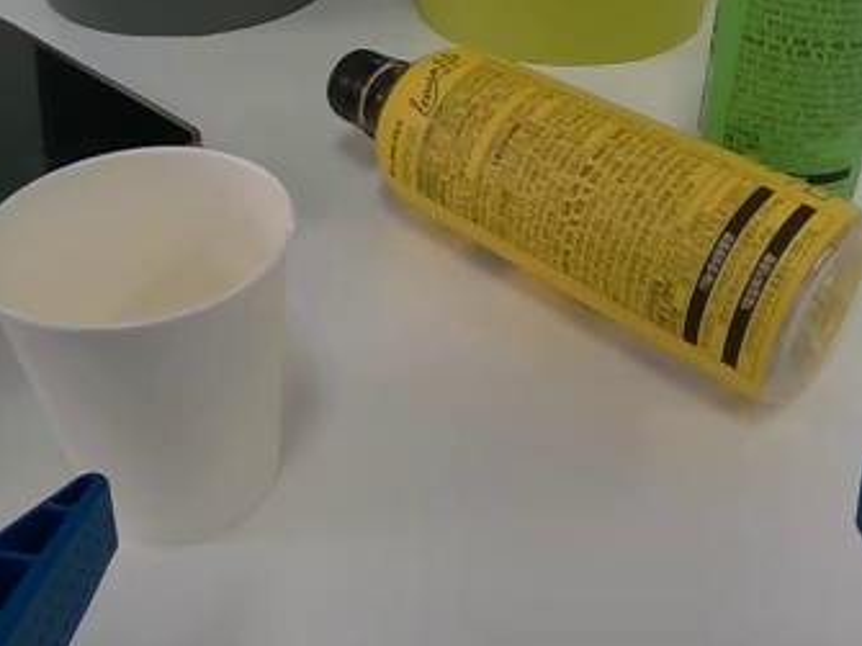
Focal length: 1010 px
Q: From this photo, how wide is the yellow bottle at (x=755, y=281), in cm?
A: Roughly 6.1 centimetres.
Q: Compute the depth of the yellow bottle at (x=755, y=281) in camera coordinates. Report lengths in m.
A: Roughly 0.273 metres.
